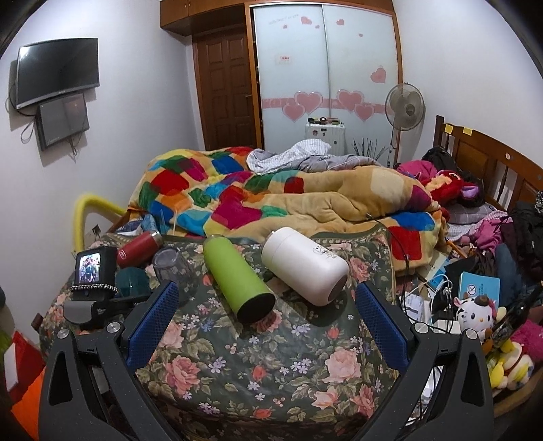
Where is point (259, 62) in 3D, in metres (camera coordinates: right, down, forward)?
(-0.057, -1.618, 1.637)

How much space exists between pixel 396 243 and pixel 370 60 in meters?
2.013

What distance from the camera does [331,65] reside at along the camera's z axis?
1536 mm

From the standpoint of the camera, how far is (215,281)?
37.9cm

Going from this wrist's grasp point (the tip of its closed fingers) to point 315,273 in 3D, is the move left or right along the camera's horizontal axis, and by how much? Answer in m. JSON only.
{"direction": "right", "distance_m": 0.070}

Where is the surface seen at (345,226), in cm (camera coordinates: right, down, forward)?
(25.1, 0.7, 61.8)

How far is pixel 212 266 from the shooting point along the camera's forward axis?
35.2 centimetres

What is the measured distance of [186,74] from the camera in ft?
7.128

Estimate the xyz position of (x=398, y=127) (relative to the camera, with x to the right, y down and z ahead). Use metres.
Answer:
(1.126, -0.819, 1.363)

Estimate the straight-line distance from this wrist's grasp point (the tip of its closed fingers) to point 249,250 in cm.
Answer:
31.0

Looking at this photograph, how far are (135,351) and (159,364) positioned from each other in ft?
0.874

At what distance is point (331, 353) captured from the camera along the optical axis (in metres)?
0.246

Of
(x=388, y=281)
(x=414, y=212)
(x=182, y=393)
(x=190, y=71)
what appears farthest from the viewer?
(x=190, y=71)

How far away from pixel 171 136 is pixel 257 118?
1.022 meters

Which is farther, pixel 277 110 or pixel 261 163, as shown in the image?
pixel 277 110

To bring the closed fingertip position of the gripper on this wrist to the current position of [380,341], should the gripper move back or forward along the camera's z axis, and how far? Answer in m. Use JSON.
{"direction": "back", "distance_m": 0.049}

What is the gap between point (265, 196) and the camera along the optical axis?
0.794m

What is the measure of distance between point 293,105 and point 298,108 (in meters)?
0.068

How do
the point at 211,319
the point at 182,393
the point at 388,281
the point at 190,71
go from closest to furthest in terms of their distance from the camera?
the point at 182,393 < the point at 211,319 < the point at 388,281 < the point at 190,71

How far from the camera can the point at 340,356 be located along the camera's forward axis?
9.46 inches

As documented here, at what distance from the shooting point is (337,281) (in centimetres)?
27.5

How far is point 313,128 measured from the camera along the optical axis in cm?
166.9

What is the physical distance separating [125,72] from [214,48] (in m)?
1.414

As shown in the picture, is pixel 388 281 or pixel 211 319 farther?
pixel 388 281

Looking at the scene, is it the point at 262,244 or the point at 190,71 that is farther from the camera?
the point at 190,71

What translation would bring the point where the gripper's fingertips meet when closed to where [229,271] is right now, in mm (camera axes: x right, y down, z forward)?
(-56, 38, 192)

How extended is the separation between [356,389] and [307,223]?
20.58 inches
